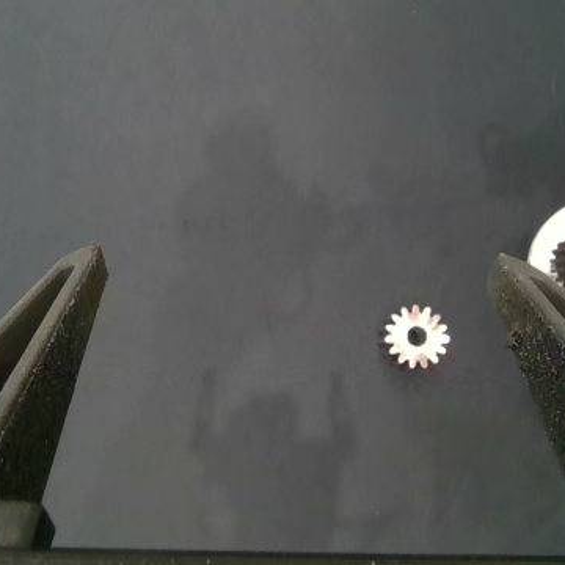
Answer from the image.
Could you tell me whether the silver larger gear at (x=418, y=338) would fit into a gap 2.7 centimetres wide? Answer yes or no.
no
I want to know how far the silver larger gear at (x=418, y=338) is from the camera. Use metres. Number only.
0.424
